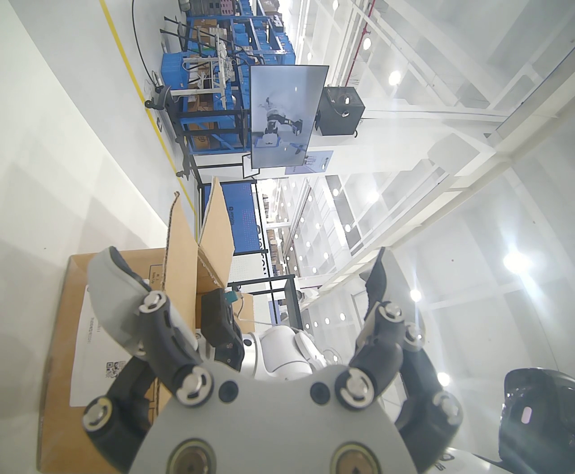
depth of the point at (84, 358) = 0.7 feet
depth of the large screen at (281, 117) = 8.7 feet
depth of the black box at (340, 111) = 10.8 feet
